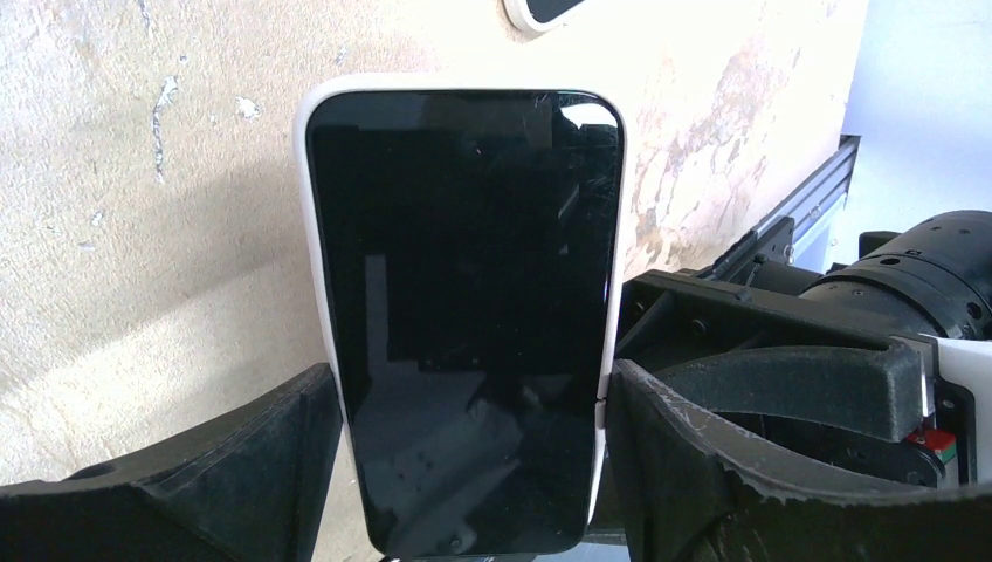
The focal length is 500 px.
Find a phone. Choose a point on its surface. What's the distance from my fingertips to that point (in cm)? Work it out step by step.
Where the fingertips would meet: pixel (477, 371), depth ~ 14.8 cm
Phone: pixel (463, 176), depth ~ 11.1 cm
Forward = object depth - fingertip depth = 11.1 - 14.8 = -3.7 cm
Right of the fingertips ~ -0.1 cm
Down from the fingertips ~ -4.9 cm
Straight-line distance = sqrt(forward**2 + right**2 + down**2) = sqrt((-3.7)**2 + (-0.1)**2 + (-4.9)**2) = 6.1 cm
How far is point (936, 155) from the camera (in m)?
0.570
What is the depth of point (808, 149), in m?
0.531
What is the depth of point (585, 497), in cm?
14.4
